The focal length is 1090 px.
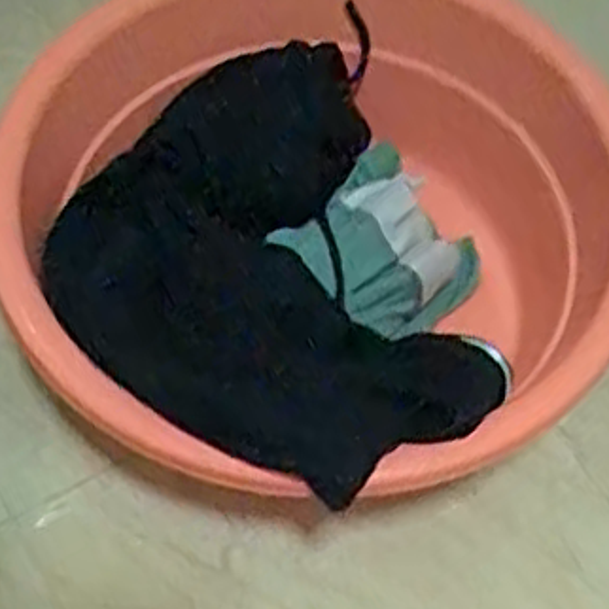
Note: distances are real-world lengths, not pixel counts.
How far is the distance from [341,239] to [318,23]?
0.141 metres

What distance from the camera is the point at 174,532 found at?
587 mm

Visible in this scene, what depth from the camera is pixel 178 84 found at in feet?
2.140

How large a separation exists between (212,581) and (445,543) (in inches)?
5.03

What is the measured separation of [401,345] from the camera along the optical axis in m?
0.609

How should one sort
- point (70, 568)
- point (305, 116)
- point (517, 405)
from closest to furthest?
point (517, 405) → point (70, 568) → point (305, 116)

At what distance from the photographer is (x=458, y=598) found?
57.6 centimetres

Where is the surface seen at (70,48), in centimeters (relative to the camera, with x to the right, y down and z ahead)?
(-12.8, -14.1, 60.9)

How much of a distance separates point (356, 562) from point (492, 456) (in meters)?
0.122

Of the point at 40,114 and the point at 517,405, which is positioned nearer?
the point at 517,405

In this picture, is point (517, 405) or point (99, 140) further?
point (99, 140)

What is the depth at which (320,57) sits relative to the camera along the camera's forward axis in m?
0.673

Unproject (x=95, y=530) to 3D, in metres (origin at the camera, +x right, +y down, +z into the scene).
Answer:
(-0.113, 0.123, 0.588)

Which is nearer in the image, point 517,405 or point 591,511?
point 517,405

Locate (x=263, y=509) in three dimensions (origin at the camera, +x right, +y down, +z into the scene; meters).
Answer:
(-0.022, 0.113, 0.595)

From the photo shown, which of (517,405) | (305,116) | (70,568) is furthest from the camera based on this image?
(305,116)

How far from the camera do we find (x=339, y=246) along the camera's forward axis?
0.610m

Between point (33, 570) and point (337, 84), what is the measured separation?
1.118 feet

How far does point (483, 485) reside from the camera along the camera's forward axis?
0.604 metres

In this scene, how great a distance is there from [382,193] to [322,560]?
214 millimetres

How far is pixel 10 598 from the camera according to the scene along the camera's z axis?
0.571 metres

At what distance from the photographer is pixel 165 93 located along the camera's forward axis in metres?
0.651

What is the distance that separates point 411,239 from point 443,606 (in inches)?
8.14
